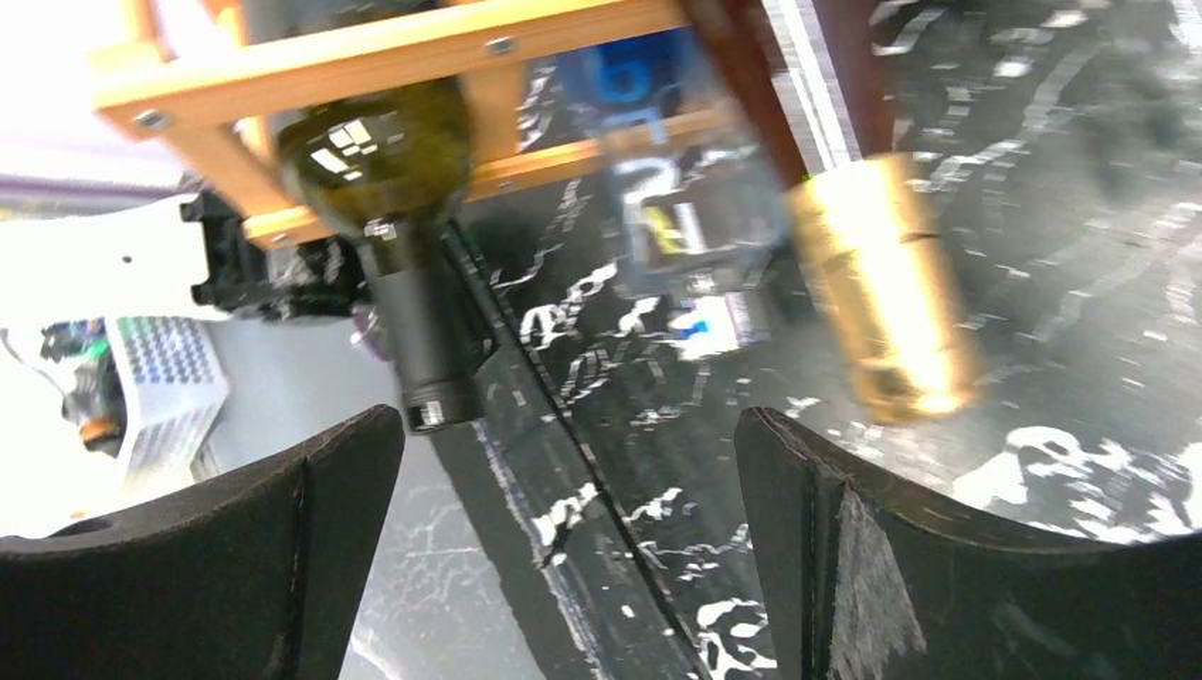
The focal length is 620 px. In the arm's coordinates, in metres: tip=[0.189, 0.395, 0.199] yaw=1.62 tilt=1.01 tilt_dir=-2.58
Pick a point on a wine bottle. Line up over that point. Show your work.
Wine bottle: at (787, 46)
Spot straight below the gripper: (816, 369)
Offset right in the picture ≈ 0.042 m, ignoring height (the point only appears left of the landing spot because of the viewpoint)
Offset up in the picture ≈ 0.088 m
Picture right, in the arm's axes = (cos(yaw), sin(yaw)) = (cos(1.62), sin(1.62)) = (-0.049, 0.999)
Picture up, in the arm's axes = (-sin(yaw), cos(yaw)) = (-0.999, -0.049)
Move = offset right * picture right + offset up * picture up = 0.042 * (-0.049, 0.999) + 0.088 * (-0.999, -0.049) = (-0.090, 0.038) m
Target = tip + move = (0.189, 0.395) + (-0.090, 0.038) = (0.099, 0.433) m
Distance to move = sqrt((-0.090)^2 + 0.038^2) = 0.098 m
Lined up before moving (within 0.02 m)? 0.098 >= 0.02, so no
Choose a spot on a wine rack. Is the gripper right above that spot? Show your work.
Wine rack: at (177, 99)
Spot straight below the gripper: (816, 369)
Offset right in the picture ≈ -0.104 m
Offset up in the picture ≈ 0.087 m
Picture right, in the arm's axes = (cos(yaw), sin(yaw)) = (cos(1.62), sin(1.62)) = (-0.049, 0.999)
Picture up, in the arm's axes = (-sin(yaw), cos(yaw)) = (-0.999, -0.049)
Move = offset right * picture right + offset up * picture up = -0.104 * (-0.049, 0.999) + 0.087 * (-0.999, -0.049) = (-0.082, -0.108) m
Target = tip + move = (0.189, 0.395) + (-0.082, -0.108) = (0.107, 0.287) m
Distance to move = sqrt((-0.082)^2 + (-0.108)^2) = 0.136 m
Lined up (within 0.02 m)? 0.136 >= 0.02, so no
